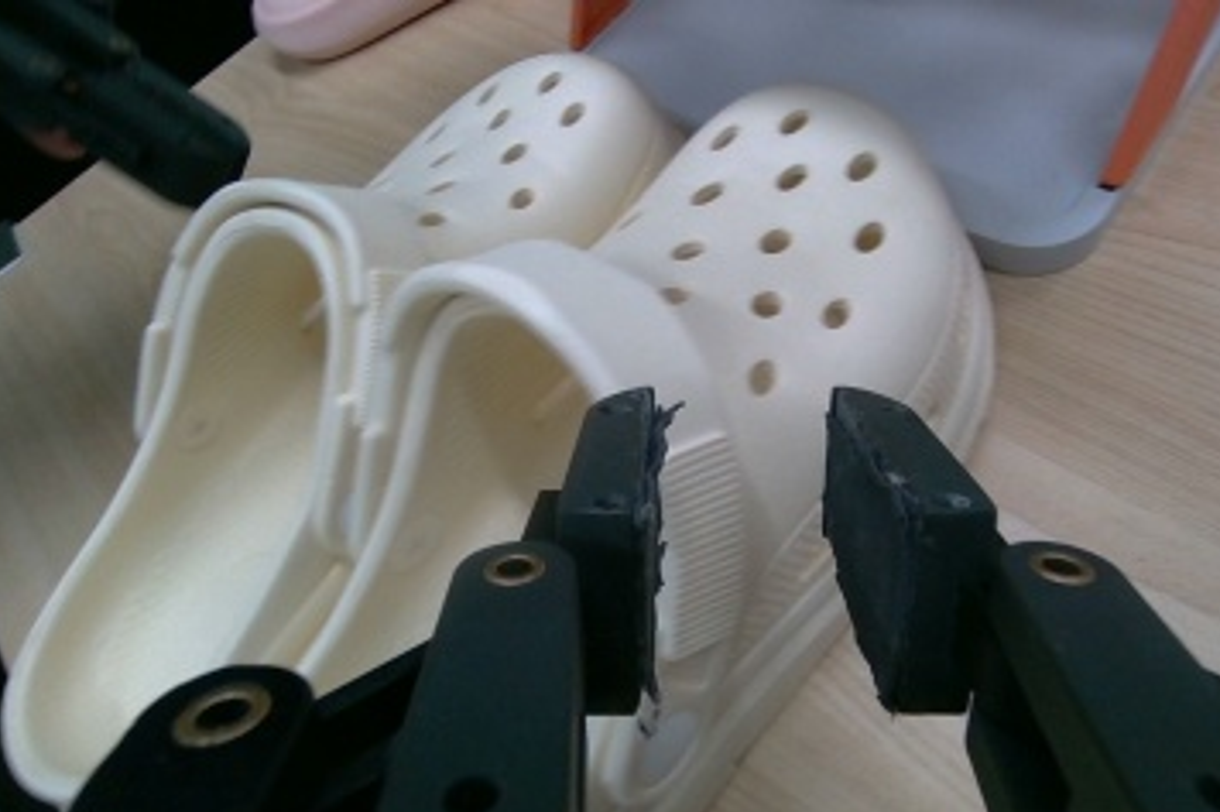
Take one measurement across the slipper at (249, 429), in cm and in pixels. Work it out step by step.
Physical size ~ 23.9 cm
Opposite edges: (8, 750), (525, 63)
Size in the image = sqrt((525 - 8)**2 + (750 - 63)**2) = 860 px
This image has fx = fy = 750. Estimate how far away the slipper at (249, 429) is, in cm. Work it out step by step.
Distance = focal length * physical size / size in the image = 750 * 23.9 / 860 = 20.8 cm
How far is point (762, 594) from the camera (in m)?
0.165
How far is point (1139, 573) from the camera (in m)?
0.178
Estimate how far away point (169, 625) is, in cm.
21.4
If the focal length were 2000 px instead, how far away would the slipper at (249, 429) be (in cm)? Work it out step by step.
Distance = focal length * physical size / size in the image = 2000 * 23.9 / 860 = 55.6 cm
